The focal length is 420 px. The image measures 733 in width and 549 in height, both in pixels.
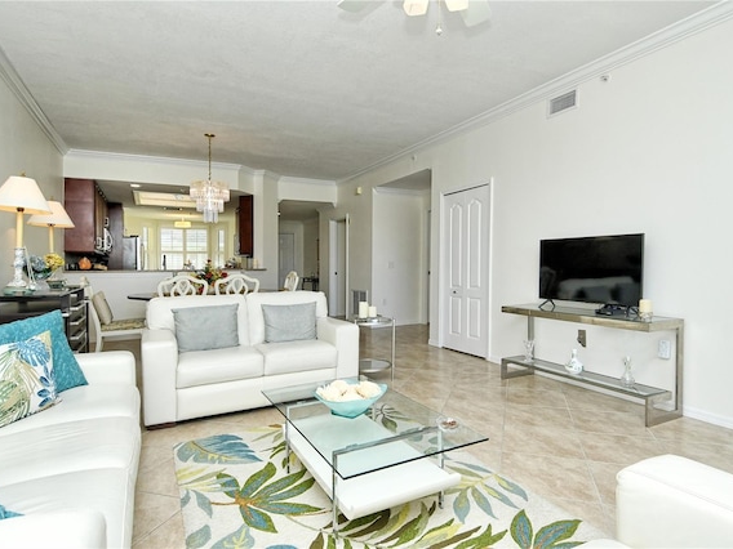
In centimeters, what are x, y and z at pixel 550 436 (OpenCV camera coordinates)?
(122, 107, 278)

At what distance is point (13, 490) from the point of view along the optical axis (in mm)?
1367

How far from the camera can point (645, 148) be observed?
328 cm

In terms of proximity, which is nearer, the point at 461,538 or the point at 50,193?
the point at 461,538

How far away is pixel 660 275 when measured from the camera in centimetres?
320

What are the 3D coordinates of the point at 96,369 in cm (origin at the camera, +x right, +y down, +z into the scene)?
(-156, 55, 249)

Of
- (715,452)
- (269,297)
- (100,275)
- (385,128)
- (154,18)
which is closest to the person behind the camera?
(715,452)

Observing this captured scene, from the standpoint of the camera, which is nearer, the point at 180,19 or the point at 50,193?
the point at 180,19

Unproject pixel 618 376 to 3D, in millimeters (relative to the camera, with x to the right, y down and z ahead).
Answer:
(2107, 856, 3493)

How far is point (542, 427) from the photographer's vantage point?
2.94m

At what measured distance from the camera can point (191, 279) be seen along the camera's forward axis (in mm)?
4583

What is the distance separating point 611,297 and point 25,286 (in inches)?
174

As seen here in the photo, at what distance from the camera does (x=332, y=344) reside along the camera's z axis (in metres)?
3.62

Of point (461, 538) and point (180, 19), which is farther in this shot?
point (180, 19)

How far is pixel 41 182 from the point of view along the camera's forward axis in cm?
490

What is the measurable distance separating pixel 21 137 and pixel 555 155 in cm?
512

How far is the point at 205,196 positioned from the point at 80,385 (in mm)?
3812

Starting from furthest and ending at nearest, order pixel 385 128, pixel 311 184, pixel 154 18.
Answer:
1. pixel 311 184
2. pixel 385 128
3. pixel 154 18

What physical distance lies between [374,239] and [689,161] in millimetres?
4843

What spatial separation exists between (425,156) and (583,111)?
95.5 inches

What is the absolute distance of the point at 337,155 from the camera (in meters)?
6.47

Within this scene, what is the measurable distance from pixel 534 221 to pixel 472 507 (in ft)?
9.98

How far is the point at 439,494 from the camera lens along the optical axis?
197cm
